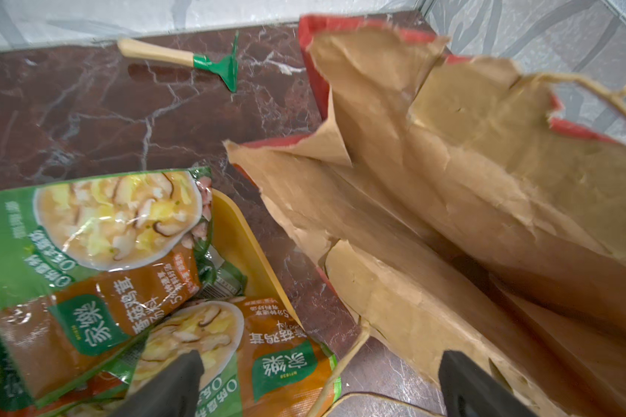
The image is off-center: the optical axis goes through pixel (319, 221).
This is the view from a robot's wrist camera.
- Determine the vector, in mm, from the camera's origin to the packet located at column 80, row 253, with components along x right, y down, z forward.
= (-161, 19, 169)
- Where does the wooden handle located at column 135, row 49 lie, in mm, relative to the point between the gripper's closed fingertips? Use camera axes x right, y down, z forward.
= (-244, -266, 237)
